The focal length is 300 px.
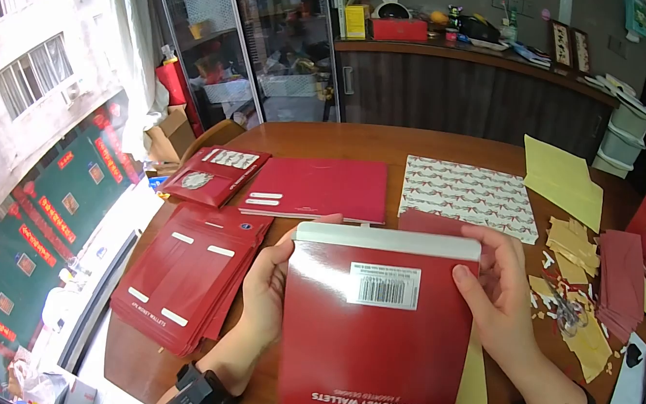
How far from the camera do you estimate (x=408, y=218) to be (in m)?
0.459

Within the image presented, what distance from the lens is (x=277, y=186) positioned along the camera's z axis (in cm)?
56.9

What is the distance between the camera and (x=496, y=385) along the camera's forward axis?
0.890 ft

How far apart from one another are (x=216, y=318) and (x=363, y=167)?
400 millimetres

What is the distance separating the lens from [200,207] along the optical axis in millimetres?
557

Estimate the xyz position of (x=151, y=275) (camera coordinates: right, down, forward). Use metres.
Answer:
(-0.293, 0.115, 0.434)

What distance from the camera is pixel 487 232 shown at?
252 mm

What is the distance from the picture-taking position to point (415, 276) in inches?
10.88

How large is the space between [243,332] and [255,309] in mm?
30

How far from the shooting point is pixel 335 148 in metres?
0.681

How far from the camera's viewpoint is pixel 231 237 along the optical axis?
48.4cm

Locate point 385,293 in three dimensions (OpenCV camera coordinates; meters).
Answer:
(0.061, 0.088, 0.274)

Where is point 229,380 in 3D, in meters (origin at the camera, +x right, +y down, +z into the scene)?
(-0.099, 0.183, 0.258)

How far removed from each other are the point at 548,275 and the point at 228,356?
1.592 feet

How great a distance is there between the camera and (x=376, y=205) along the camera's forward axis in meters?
0.515

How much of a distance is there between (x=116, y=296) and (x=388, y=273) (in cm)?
45.2
